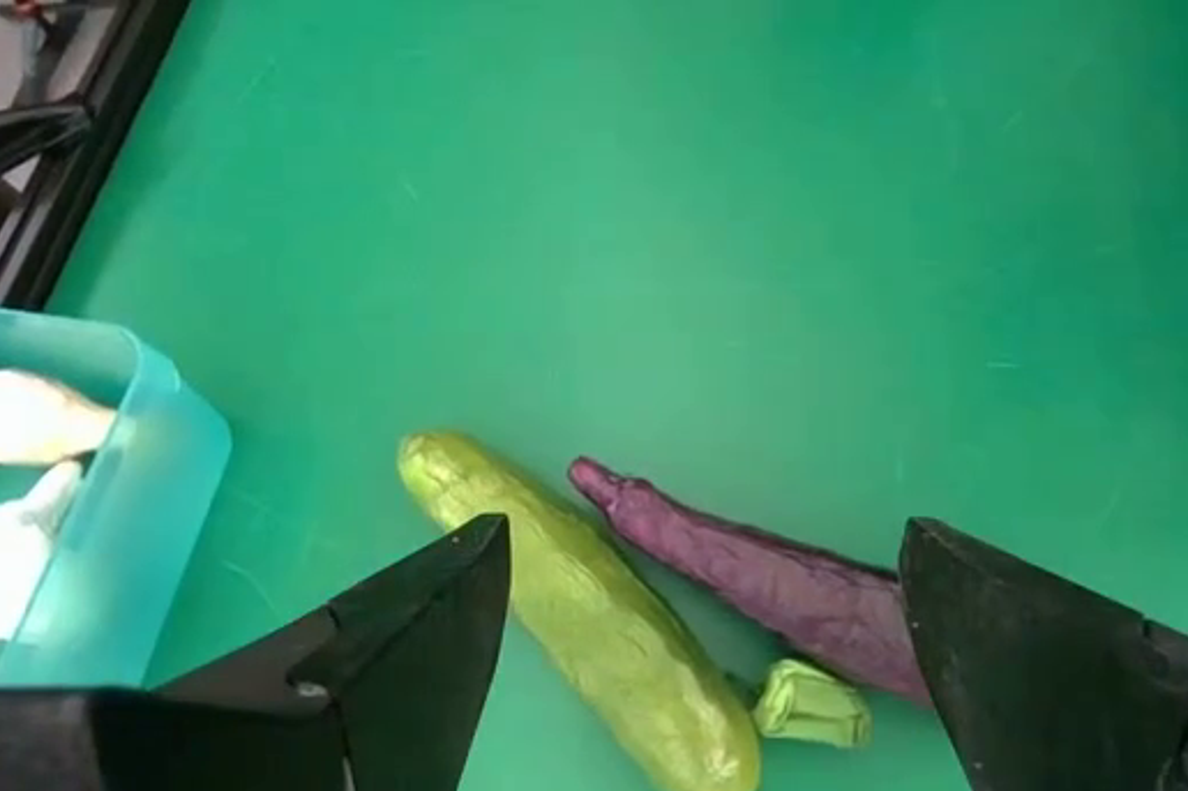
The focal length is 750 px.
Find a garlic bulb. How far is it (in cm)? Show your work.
Location: (28, 423)
Edge pixels: (18, 463), (46, 378)
Size in pixels = √((46 − 18)² + (463 − 378)²) = 89 px
Real size ≈ 3.5 cm
Depth = focal length × real size / size in pixels = 750 × 3.5 / 89 = 29.5 cm
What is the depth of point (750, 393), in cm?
29.1
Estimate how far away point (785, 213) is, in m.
0.32
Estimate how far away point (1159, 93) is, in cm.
31.8
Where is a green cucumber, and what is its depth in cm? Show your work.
Location: (623, 649)
Edge pixels: (544, 647), (633, 573)
Size in pixels = √((633 − 544)² + (647 − 573)²) = 116 px
Real size ≈ 3.6 cm
Depth = focal length × real size / size in pixels = 750 × 3.6 / 116 = 23.3 cm
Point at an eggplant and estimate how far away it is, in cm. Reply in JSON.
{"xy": [813, 596], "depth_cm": 22.8}
